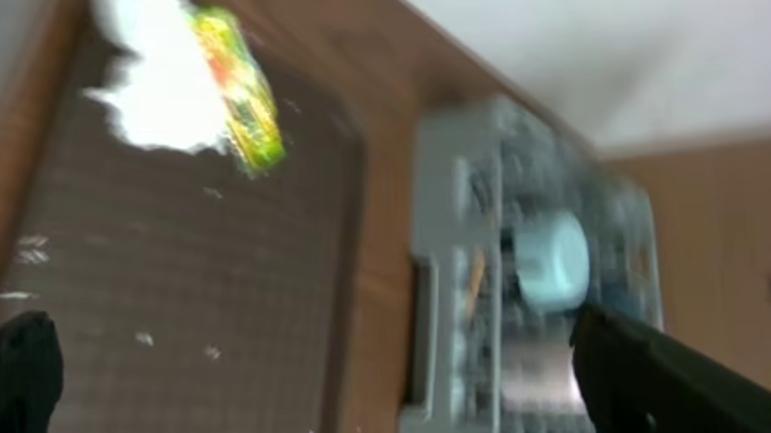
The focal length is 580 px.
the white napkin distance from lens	16.9in
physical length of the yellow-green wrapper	5.6in
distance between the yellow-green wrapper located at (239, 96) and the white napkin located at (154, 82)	3.0in
